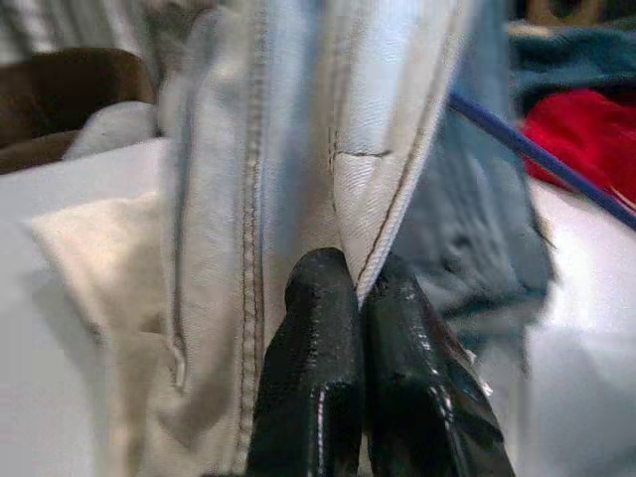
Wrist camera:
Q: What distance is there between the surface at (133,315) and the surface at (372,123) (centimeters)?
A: 23.5 centimetres.
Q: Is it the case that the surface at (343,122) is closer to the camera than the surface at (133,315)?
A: Yep.
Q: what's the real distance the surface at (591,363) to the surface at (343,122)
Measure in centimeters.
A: 24.6 centimetres.
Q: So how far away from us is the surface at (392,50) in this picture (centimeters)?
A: 9.1 centimetres.
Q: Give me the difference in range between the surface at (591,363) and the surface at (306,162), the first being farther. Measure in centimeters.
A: 13.8 centimetres.
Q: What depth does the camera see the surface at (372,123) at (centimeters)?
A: 8.8 centimetres.
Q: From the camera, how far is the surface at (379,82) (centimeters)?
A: 9.0 centimetres.
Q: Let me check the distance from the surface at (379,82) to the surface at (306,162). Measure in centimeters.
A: 2.8 centimetres.
